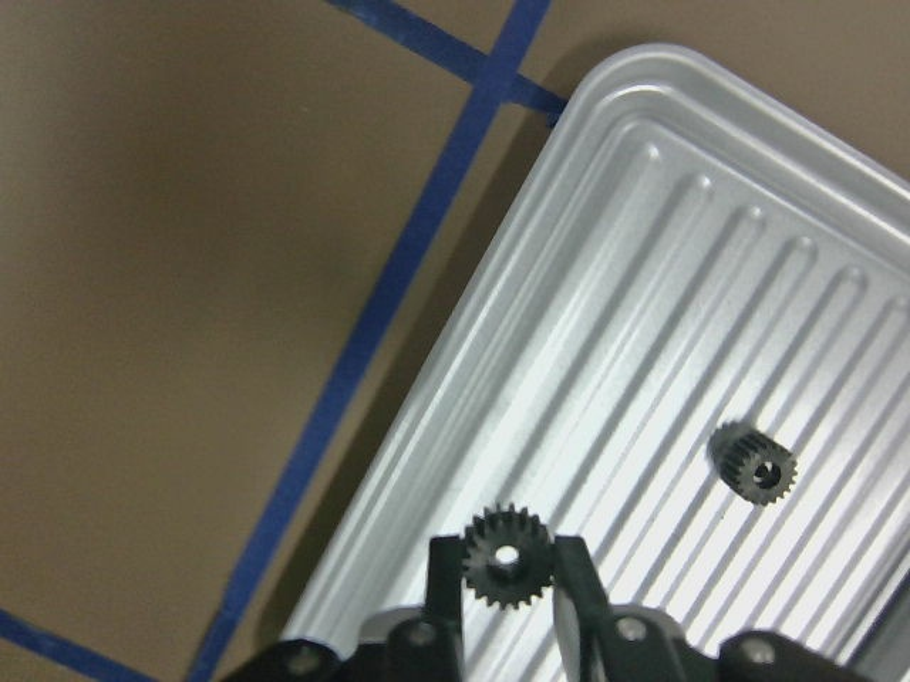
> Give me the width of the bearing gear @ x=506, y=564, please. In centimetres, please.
2.0cm
